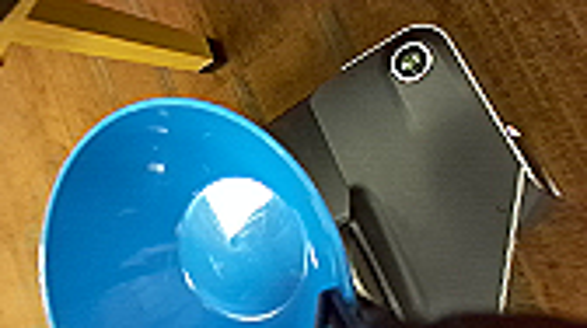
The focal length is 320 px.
From the camera's viewpoint, the farther of the point at [85, 36] and the point at [211, 113] is the point at [85, 36].
From the camera's viewpoint, the farther of the point at [316, 148] and the point at [494, 246] is the point at [316, 148].
From the camera's viewpoint, the farther of the point at [110, 123] and the point at [504, 280] is the point at [504, 280].
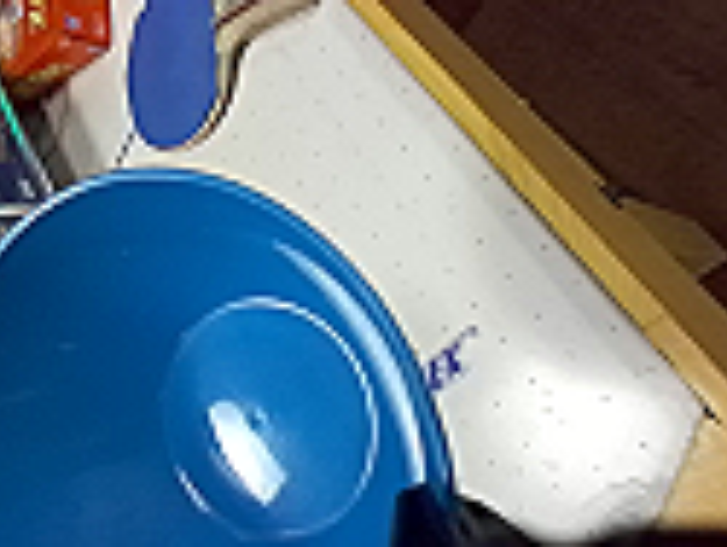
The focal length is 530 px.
From the camera's viewpoint, the farther of the point at [578, 404] and the point at [95, 32] is the point at [95, 32].
From the camera's viewpoint, the farther of the point at [433, 480] and the point at [8, 381] is the point at [8, 381].
From the camera's viewpoint, the farther of the point at [410, 288] and the point at [683, 212] is the point at [683, 212].
